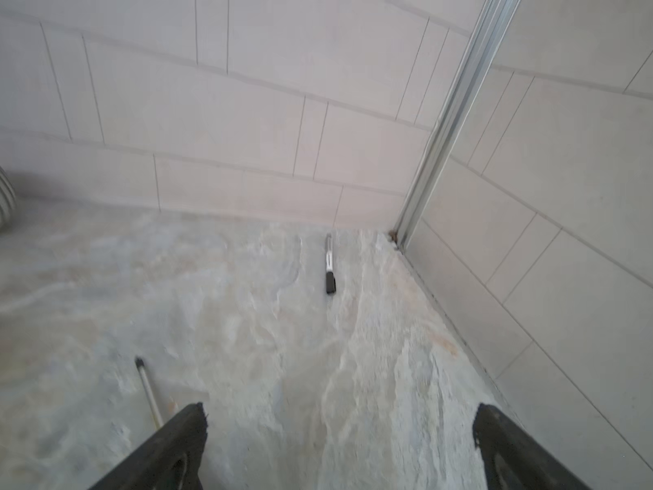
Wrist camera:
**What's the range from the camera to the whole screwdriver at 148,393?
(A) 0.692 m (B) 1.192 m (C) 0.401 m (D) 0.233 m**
(D)

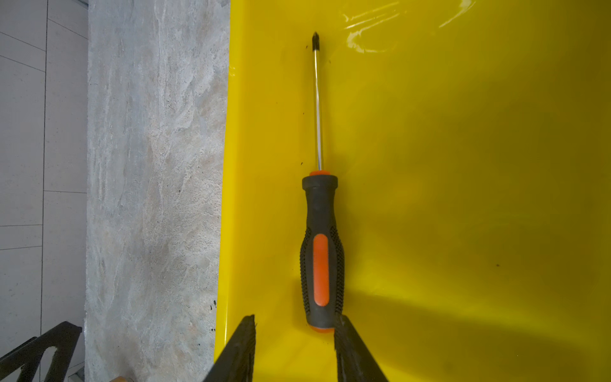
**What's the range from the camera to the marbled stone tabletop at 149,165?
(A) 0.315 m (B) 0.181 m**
(A)

